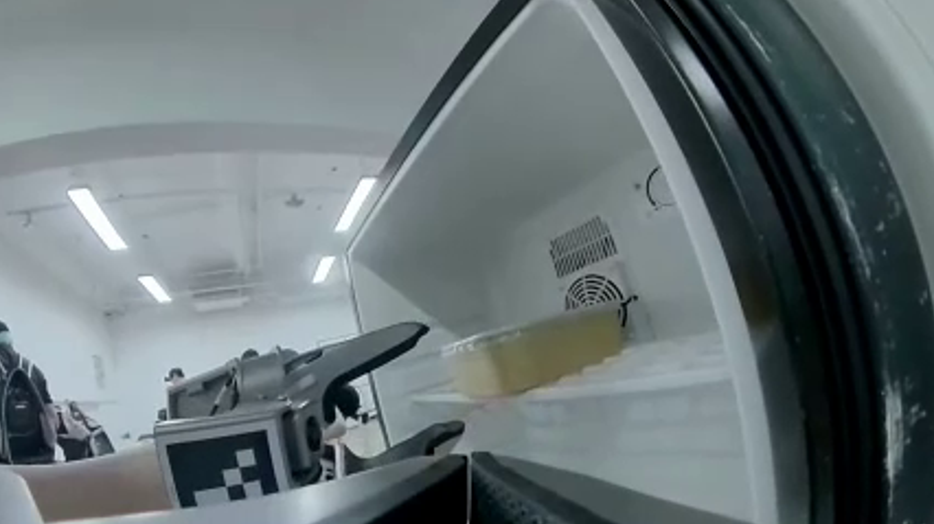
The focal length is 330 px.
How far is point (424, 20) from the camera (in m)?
1.788
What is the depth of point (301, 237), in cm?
381.2
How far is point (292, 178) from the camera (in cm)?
290.6
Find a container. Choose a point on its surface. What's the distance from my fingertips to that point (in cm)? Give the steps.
Where the fingertips would meet: at (453, 445), depth ≈ 10.7 cm
Container: at (538, 356), depth ≈ 23.5 cm
Ahead = object depth - fingertip depth = 23.5 - 10.7 = 12.8 cm
Right of the fingertips ≈ 5.4 cm
Down from the fingertips ≈ -0.5 cm
Distance = √(ahead² + right² + down²) = √(12.8² + 5.4² + (-0.5)²) = 13.9 cm
